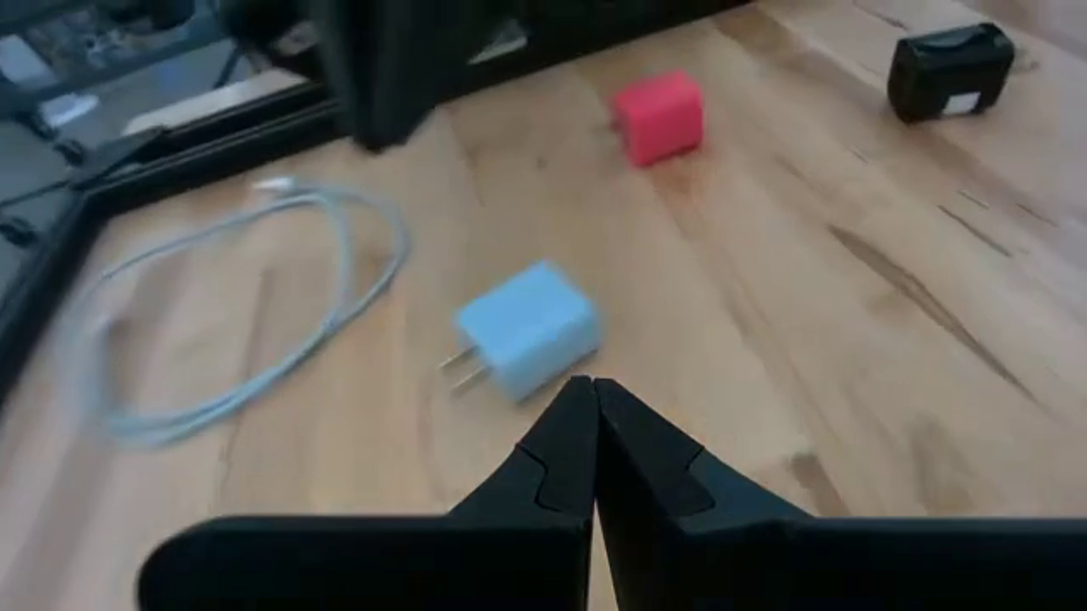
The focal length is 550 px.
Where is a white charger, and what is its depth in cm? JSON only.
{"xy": [530, 325], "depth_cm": 20.9}
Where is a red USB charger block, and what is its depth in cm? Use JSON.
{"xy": [658, 104], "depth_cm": 28.5}
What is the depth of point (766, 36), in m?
0.362
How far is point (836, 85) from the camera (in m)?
0.309
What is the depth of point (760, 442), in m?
0.187
